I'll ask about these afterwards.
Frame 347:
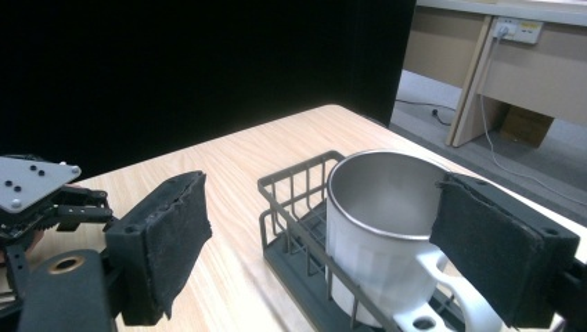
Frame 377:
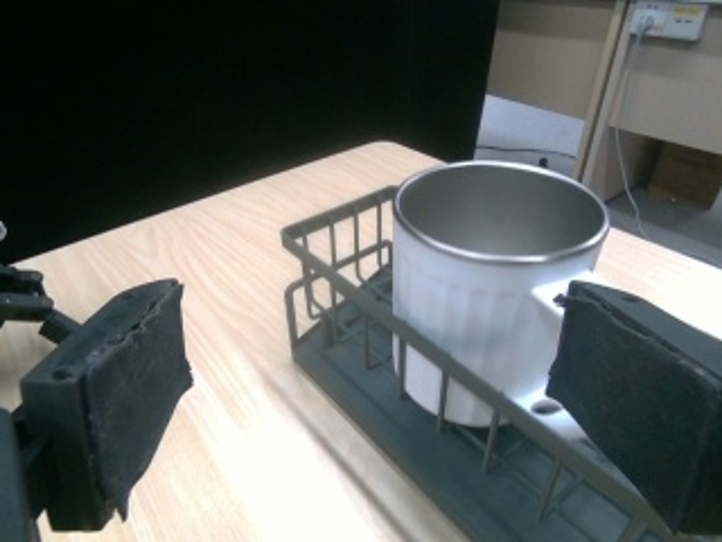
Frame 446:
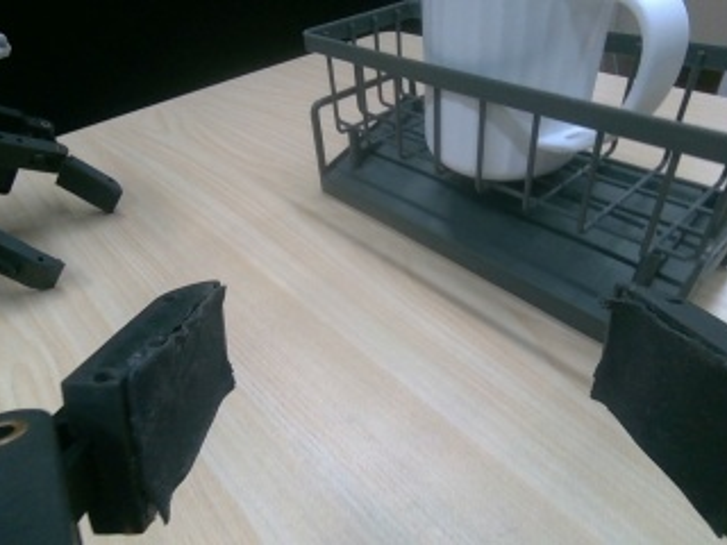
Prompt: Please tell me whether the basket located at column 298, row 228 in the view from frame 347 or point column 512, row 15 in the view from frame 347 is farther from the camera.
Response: Point column 512, row 15 in the view from frame 347

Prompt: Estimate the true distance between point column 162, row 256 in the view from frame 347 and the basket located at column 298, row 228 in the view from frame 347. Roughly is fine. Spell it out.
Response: One hundred sixty-three millimetres

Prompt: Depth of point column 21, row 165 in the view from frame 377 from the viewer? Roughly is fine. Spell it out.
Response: Six hundred two millimetres

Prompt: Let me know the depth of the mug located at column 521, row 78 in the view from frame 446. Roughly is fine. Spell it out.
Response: Two hundred five millimetres

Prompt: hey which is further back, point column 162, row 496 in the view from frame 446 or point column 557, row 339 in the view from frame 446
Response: Point column 557, row 339 in the view from frame 446

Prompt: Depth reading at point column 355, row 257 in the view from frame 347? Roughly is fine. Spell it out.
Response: One hundred seventy-nine millimetres

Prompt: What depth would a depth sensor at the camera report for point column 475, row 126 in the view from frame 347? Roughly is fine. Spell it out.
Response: One thousand seven hundred thirteen millimetres

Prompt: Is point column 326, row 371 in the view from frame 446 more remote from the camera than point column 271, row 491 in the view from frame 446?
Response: Yes

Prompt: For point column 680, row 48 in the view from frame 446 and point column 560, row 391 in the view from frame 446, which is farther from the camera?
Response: Point column 560, row 391 in the view from frame 446

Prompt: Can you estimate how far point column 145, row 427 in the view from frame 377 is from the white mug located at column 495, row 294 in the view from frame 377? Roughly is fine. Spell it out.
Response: One hundred thirty-eight millimetres

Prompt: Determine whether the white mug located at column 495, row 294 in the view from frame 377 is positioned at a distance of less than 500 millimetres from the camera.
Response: Yes

